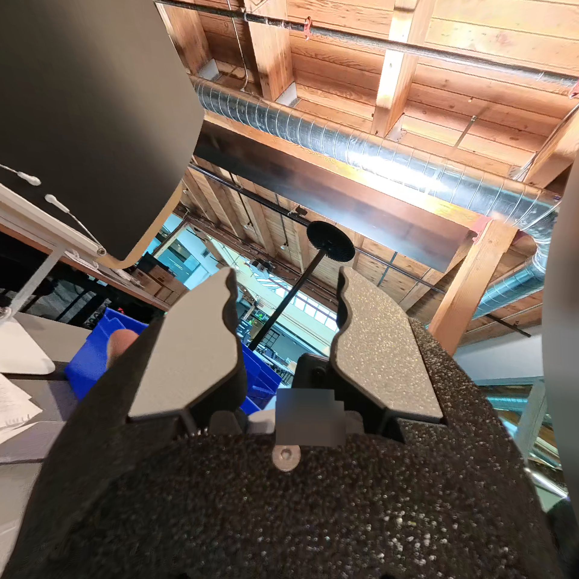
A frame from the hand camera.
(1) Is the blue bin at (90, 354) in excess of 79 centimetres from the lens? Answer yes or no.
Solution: no
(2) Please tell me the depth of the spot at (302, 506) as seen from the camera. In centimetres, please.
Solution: 4.2 centimetres
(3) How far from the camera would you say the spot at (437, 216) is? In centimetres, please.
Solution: 225.6 centimetres
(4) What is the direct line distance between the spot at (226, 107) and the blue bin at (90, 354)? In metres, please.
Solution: 2.842 metres
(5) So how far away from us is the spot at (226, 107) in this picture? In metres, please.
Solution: 2.420 metres
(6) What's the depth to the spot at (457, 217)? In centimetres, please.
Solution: 210.7 centimetres
